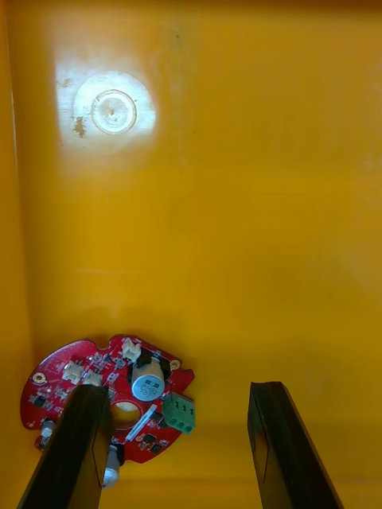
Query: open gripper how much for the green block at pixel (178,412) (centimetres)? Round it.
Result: 2 cm.
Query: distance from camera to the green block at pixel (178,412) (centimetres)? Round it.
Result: 16 cm.
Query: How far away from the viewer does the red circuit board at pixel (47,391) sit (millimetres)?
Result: 159 mm.
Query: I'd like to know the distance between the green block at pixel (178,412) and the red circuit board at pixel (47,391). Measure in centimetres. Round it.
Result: 7 cm.
